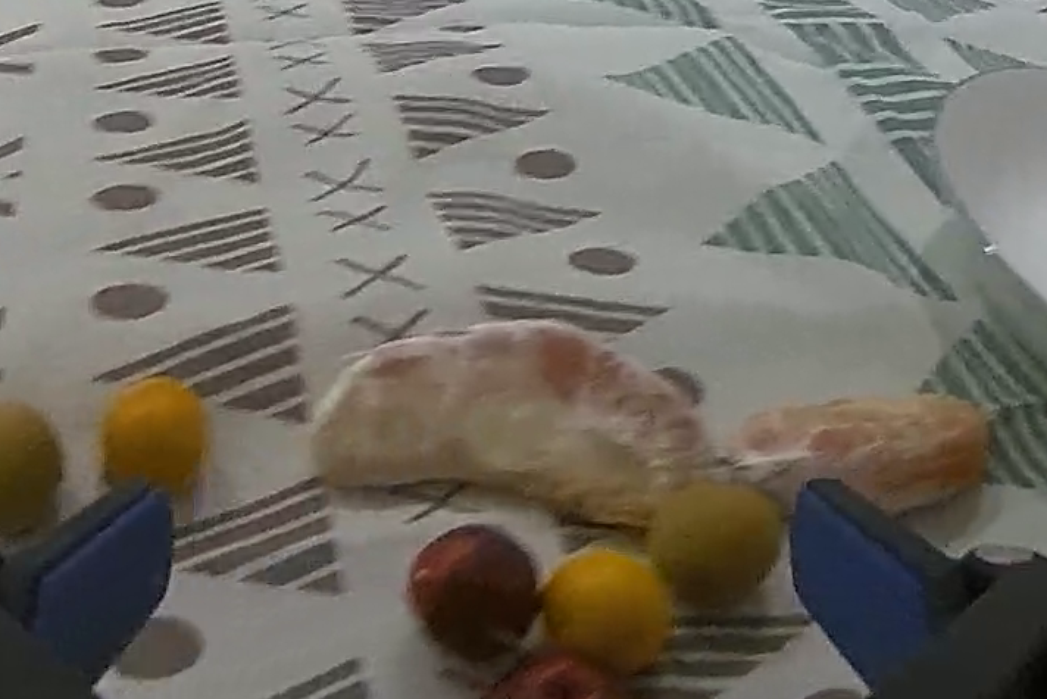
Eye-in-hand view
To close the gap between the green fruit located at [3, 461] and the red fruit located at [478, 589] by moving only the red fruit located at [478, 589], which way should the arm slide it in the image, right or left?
left
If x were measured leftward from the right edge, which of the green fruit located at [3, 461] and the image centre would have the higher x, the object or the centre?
the object
